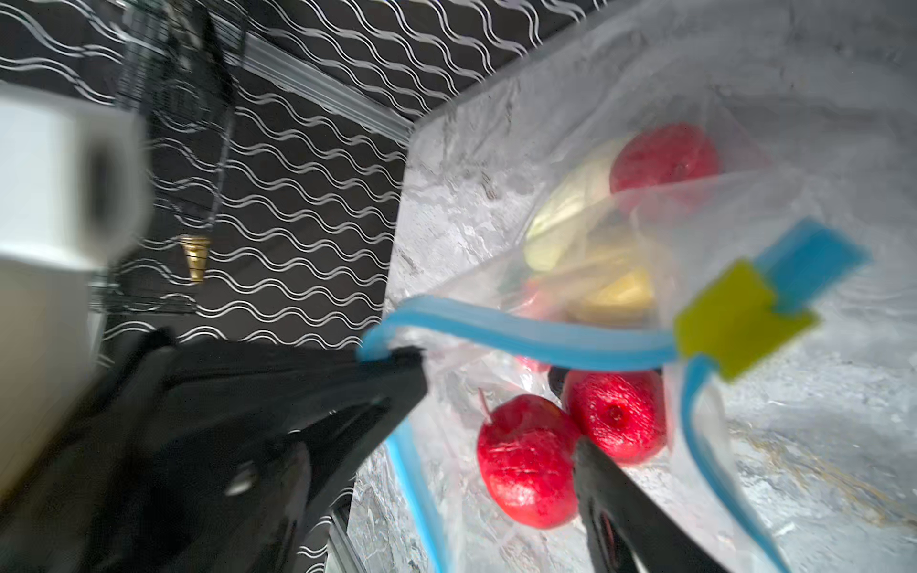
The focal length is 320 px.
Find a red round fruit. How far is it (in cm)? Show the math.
Position in the image: (670, 153)
Opposite edges: (656, 128), (666, 183)
Size in pixels = √((666 − 656)² + (183 − 128)²) = 56 px
Physical size ≈ 3.9 cm
Distance = focal length × physical size ÷ size in pixels = 320 × 3.9 ÷ 56 = 22.3 cm
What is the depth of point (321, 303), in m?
0.593
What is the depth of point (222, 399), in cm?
9.0
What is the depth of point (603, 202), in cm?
24.4
